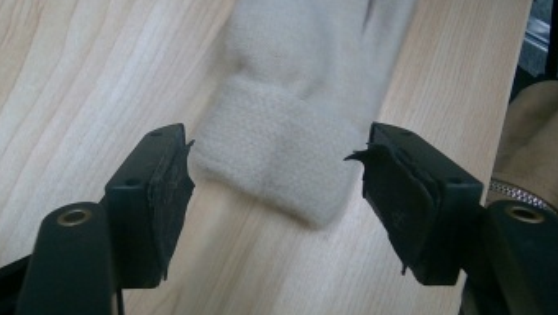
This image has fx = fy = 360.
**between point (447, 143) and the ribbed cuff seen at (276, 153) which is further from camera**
point (447, 143)

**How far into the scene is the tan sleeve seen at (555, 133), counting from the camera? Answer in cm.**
23.6

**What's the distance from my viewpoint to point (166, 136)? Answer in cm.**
9.8

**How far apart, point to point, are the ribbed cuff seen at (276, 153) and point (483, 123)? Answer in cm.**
13.1

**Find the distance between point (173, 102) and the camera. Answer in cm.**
18.0

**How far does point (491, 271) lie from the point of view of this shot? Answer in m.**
0.071

